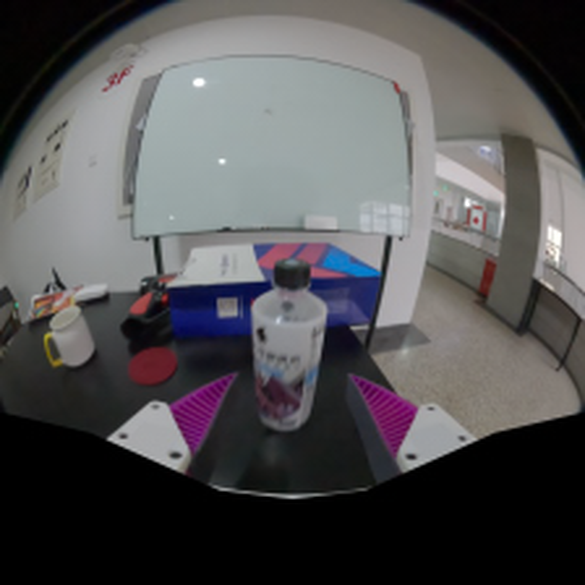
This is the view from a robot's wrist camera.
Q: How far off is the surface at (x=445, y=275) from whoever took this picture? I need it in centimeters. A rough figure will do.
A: Estimated at 372 centimeters.
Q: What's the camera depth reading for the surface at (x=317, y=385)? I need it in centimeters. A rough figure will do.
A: Estimated at 31 centimeters.
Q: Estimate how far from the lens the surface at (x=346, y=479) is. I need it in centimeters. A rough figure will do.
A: I'd say 17 centimeters.
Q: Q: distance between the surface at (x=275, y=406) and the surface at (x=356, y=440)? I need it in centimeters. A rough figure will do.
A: roughly 11 centimeters
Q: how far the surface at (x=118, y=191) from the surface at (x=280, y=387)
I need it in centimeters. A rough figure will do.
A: Approximately 147 centimeters.
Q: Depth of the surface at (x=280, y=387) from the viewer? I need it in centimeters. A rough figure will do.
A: I'd say 20 centimeters.
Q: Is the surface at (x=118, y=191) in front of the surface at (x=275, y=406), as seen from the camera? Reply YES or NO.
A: NO.
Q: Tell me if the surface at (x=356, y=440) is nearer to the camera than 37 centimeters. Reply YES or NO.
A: YES.
